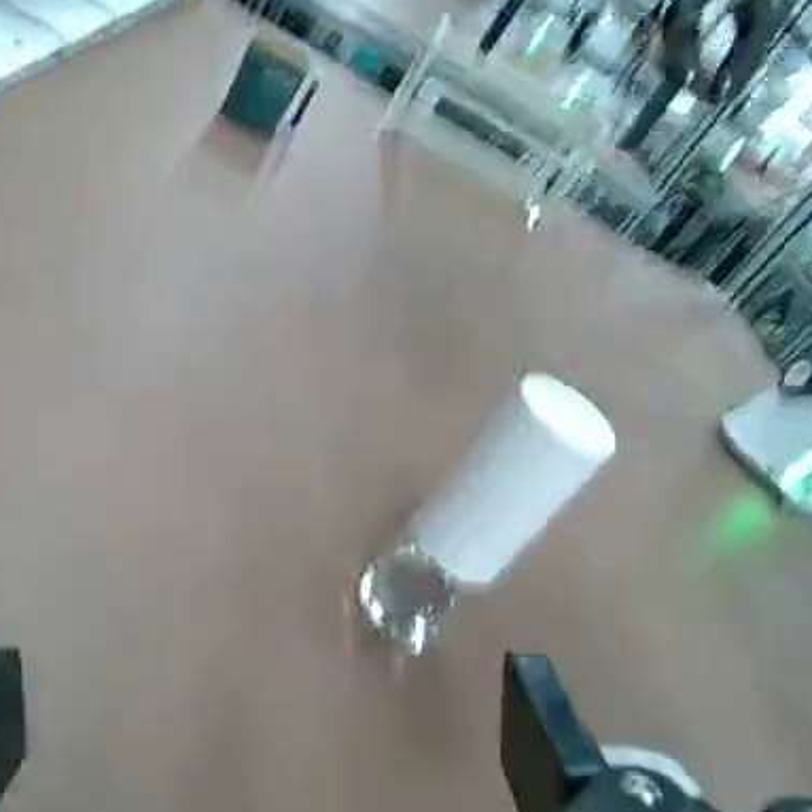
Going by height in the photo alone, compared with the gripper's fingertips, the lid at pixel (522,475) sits higher.
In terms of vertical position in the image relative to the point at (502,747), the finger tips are further up.
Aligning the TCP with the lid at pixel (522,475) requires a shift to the right.
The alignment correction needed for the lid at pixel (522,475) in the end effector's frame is 11.5 centimeters to the right and 2.7 centimeters down.
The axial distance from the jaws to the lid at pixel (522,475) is 28.3 centimeters.
